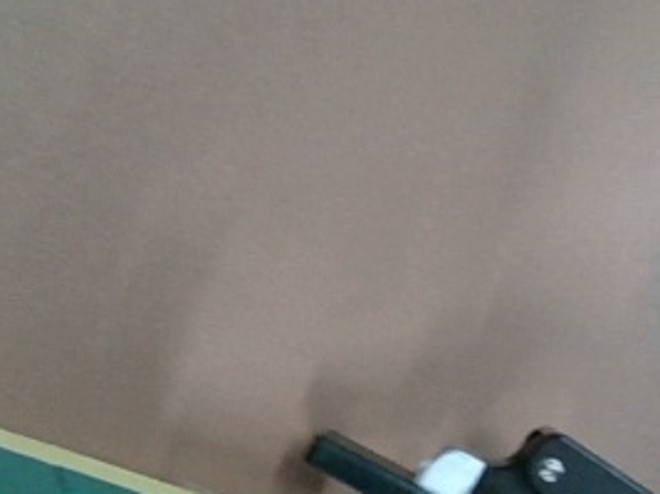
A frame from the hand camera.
> What's the distance from my viewpoint to the spot at <273, 287> (m)?
0.228 m
> Report the depth value at the spot at <510, 55>. (Unit: m)
0.250 m
> What's the range from the camera to the spot at <124, 72> (m)?
0.208 m
> Can you tell how far the spot at <35, 100> is from the camera (m)?
0.201 m
